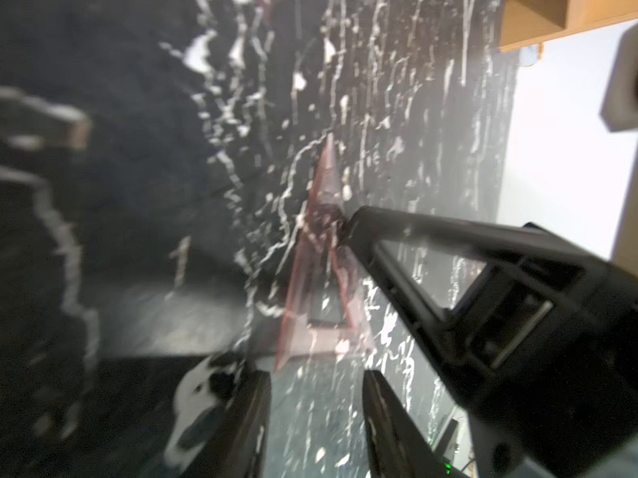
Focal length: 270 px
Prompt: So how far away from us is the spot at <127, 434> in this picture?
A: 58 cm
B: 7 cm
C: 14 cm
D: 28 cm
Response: B

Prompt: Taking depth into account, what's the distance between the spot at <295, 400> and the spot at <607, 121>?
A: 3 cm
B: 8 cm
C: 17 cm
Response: C

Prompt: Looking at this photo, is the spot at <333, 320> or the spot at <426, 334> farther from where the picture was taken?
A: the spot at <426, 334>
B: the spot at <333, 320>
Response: B

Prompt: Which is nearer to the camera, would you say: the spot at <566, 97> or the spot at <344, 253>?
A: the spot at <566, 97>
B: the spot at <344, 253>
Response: B

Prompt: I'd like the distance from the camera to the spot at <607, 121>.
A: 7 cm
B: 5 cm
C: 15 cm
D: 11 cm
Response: D

